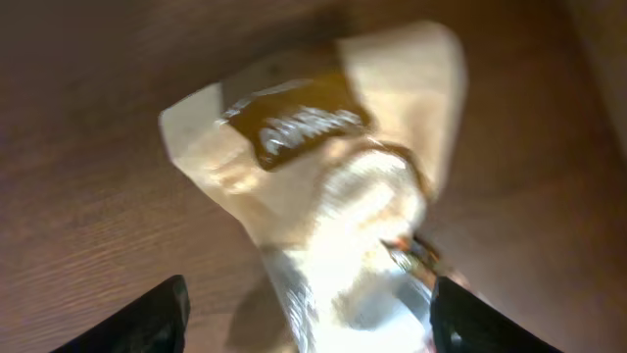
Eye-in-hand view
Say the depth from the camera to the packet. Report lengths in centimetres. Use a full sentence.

The packet appears at a camera distance of 16.8 centimetres.

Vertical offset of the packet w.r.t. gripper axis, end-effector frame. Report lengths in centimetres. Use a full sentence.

The end-effector-frame vertical offset from the gripper line to the packet comes out to 1.7 centimetres up.

